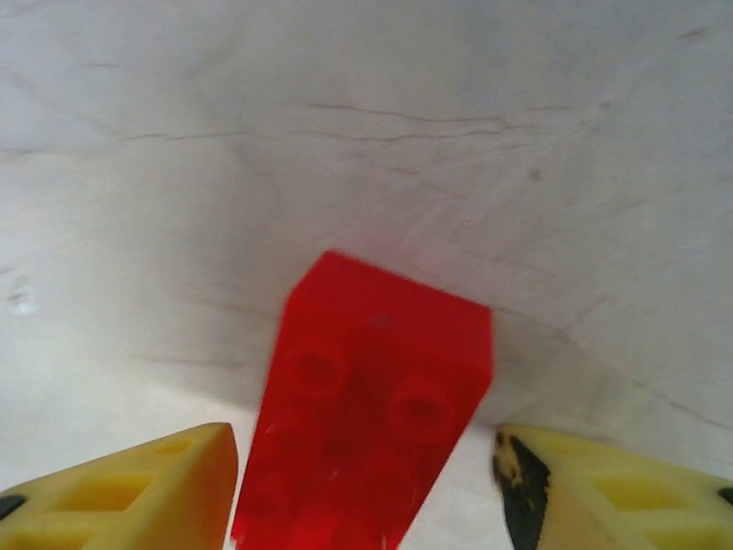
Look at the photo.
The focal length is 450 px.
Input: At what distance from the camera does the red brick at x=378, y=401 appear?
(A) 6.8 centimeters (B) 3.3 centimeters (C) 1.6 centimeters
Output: A
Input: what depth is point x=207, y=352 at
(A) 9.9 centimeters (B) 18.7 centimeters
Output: A
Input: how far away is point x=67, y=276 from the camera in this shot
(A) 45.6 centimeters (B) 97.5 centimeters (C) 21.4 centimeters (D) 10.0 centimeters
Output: D
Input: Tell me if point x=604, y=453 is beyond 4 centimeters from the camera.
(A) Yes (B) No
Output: A
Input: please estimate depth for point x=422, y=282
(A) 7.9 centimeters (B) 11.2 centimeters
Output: A
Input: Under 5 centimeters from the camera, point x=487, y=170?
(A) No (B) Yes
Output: A
